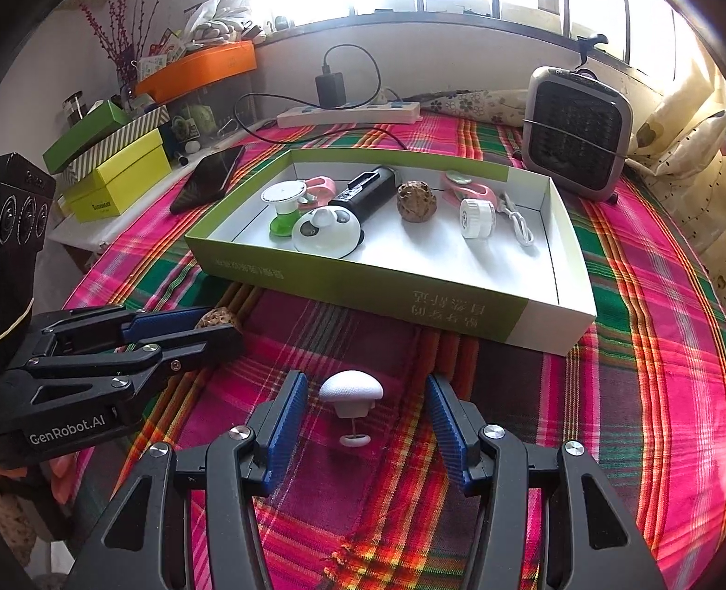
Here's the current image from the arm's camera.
What's the depth to the spot at pixel [289, 383], in cm? A rough figure will do. Write numbers in words.
Answer: ten centimetres
What's the depth to the white mushroom-shaped knob seen at [350, 397], in cm? A rough figure will do. Write numbers in words.
Answer: ten centimetres
What's the depth to the spot at pixel [376, 392], in cm? A rough figure will do. Write numbers in words.
Answer: eleven centimetres
What's the depth to the spot at pixel [393, 300], in cm? A rough figure will do. Write numbers in words.
Answer: fourteen centimetres
What's the depth to the spot at pixel [184, 271], in cm? A rough figure will do. Write numbers in words.
Answer: twenty centimetres
What's the depth to the spot at pixel [212, 166], in cm? A rough figure will do. Write numbers in words.
Answer: thirty-three centimetres
